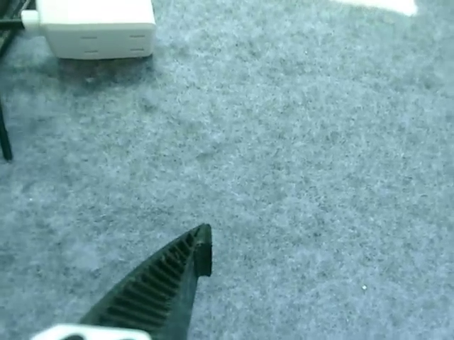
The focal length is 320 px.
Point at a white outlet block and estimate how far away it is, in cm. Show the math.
Position in the image: (96, 28)
Opposite edges: (27, 29), (154, 29)
Size in the image = 154 - 27 = 127 px
Actual size ≈ 5.6 cm
Distance = focal length · actual size / size in the image = 320 · 5.6 / 127 = 14.1 cm
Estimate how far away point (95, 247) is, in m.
0.142
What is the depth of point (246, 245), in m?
0.153
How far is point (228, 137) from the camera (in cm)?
16.6
